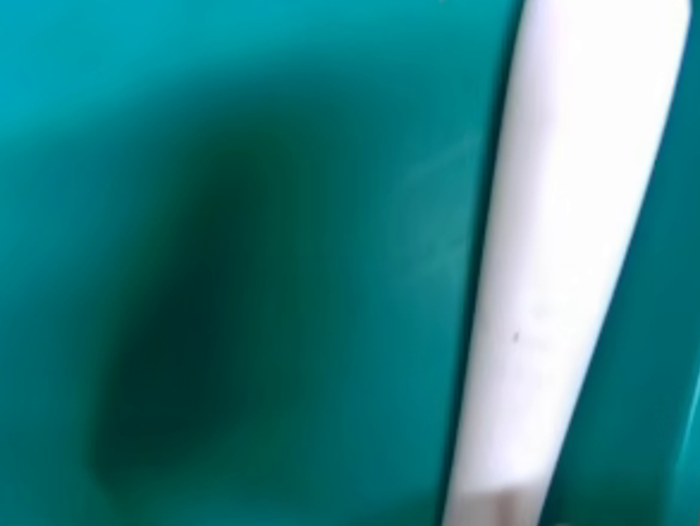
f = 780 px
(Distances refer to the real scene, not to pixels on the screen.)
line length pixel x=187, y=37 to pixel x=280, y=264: 3.8 centimetres
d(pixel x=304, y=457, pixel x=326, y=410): 0.8 centimetres
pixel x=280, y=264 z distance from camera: 11.9 centimetres
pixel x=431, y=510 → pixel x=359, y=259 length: 4.0 centimetres
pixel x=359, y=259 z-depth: 11.9 centimetres
